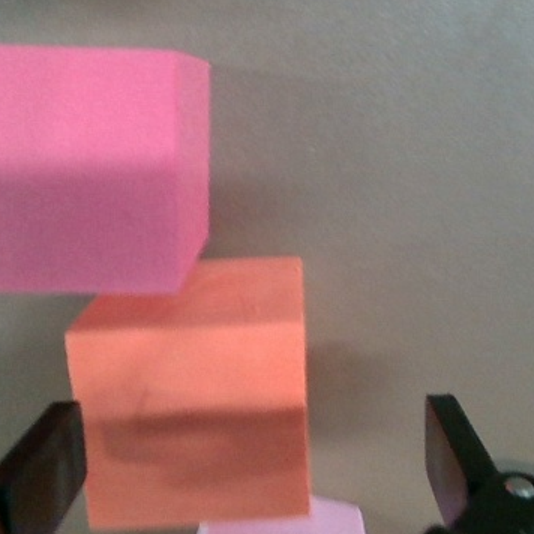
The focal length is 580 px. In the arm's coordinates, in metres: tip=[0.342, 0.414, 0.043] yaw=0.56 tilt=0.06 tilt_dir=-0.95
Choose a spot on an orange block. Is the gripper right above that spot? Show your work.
Orange block: pixel (192, 390)
Spot straight below the gripper: (269, 422)
Offset right in the image ≈ -0.019 m
Offset up in the image ≈ 0.014 m
Image right, in the arm's axes = (cos(yaw), sin(yaw)) = (cos(0.56), sin(0.56)) = (0.847, 0.531)
Image up, in the arm's axes = (-sin(yaw), cos(yaw)) = (-0.531, 0.847)
Move = offset right × image right + offset up × image up = -0.019 × (0.847, 0.531) + 0.014 × (-0.531, 0.847) = (-0.024, 0.002) m
Target = tip + move = (0.342, 0.414) + (-0.024, 0.002) = (0.318, 0.416) m
Length of the move = √((-0.024)² + 0.002²) = 0.024 m
Lined up (within 0.02 m)? 0.024 ≥ 0.02, so no
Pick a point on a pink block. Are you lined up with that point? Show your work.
Pink block: pixel (66, 170)
Spot straight below the gripper: (269, 422)
Offset right in the image ≈ -0.046 m
Offset up in the image ≈ 0.074 m
Image right, in the arm's axes = (cos(yaw), sin(yaw)) = (cos(0.56), sin(0.56)) = (0.847, 0.531)
Image up, in the arm's axes = (-sin(yaw), cos(yaw)) = (-0.531, 0.847)
Move = offset right × image right + offset up × image up = -0.046 × (0.847, 0.531) + 0.074 × (-0.531, 0.847) = (-0.078, 0.038) m
Target = tip + move = (0.342, 0.414) + (-0.078, 0.038) = (0.264, 0.452) m
Length of the move = √((-0.078)² + 0.038²) = 0.087 m
Lined up (within 0.02 m)? 0.087 ≥ 0.02, so no
